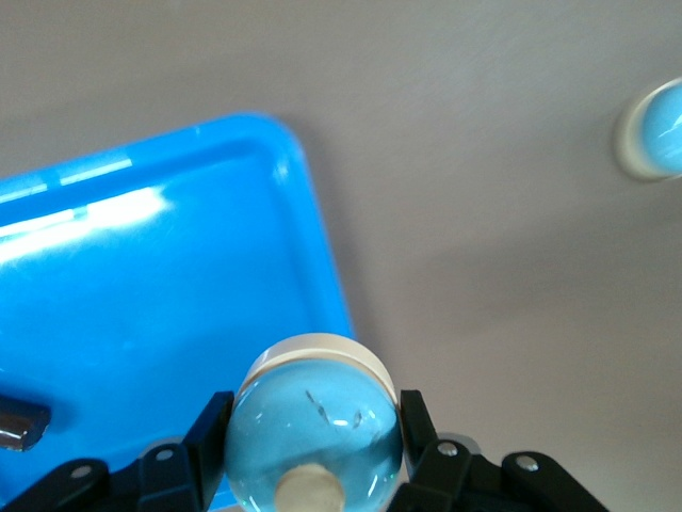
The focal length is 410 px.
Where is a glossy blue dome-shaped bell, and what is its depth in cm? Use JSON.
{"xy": [313, 443], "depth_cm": 11.6}
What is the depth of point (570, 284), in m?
0.308
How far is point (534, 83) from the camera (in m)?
0.280
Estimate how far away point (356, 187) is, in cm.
29.0
